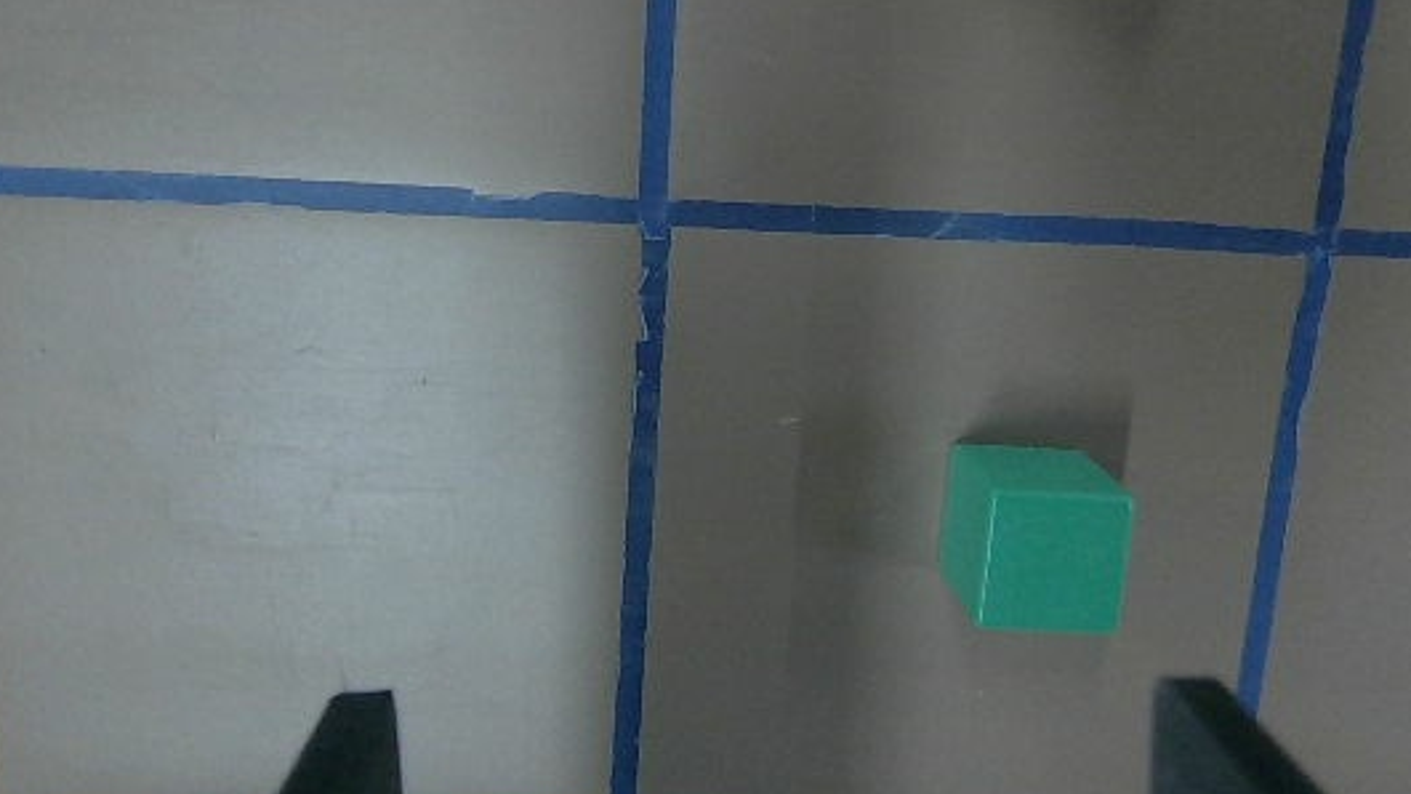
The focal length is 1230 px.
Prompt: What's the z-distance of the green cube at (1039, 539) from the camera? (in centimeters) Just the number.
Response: 40.8

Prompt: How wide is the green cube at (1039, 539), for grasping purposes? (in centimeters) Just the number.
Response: 6.6

